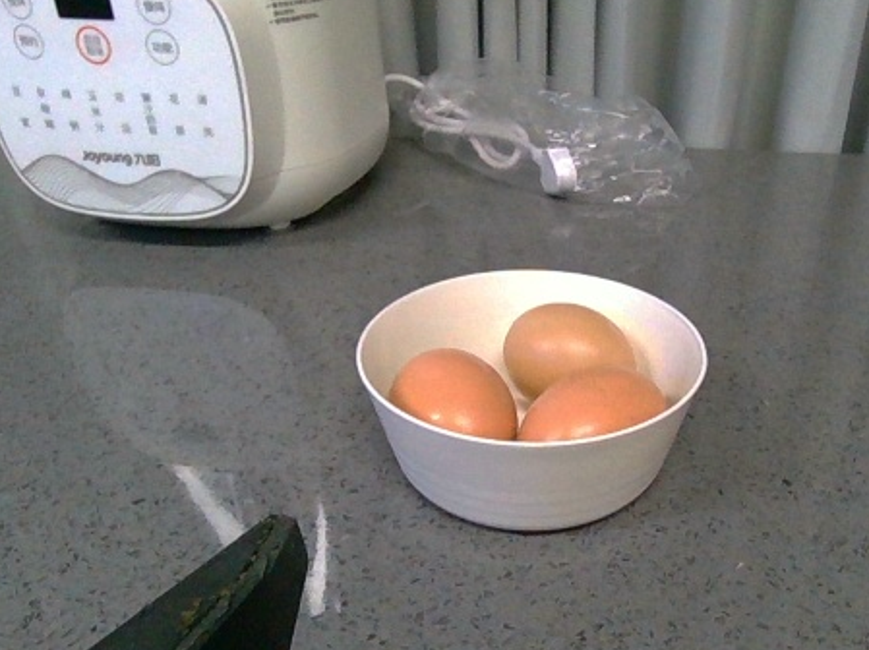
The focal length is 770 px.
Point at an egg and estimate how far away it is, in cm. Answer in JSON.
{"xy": [448, 387], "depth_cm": 25.3}
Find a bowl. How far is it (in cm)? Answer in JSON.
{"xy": [504, 484], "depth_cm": 23.3}
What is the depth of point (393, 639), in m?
0.215
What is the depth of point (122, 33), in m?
0.385
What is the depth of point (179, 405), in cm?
31.6
